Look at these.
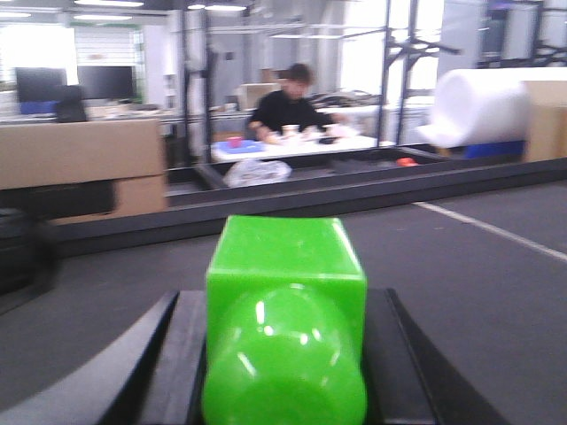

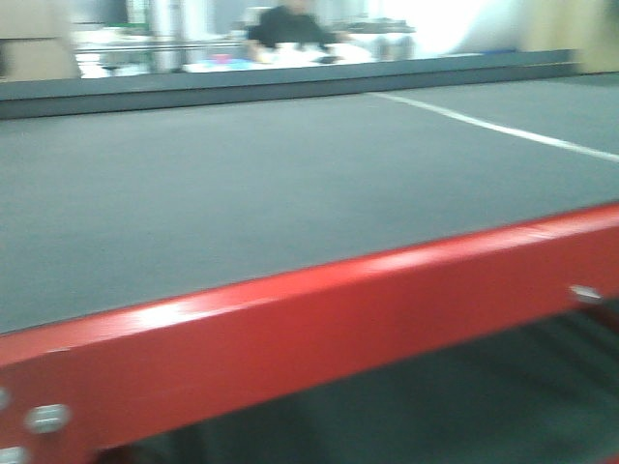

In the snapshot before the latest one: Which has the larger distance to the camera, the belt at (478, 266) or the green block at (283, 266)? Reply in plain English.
The belt.

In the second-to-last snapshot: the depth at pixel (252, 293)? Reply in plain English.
I'd say 9.2 cm.

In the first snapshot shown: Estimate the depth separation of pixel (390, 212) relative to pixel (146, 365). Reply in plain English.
114.7 cm, approximately.

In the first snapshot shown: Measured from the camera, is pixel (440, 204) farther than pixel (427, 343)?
Yes

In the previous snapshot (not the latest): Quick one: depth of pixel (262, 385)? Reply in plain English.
It's about 7.8 cm away.

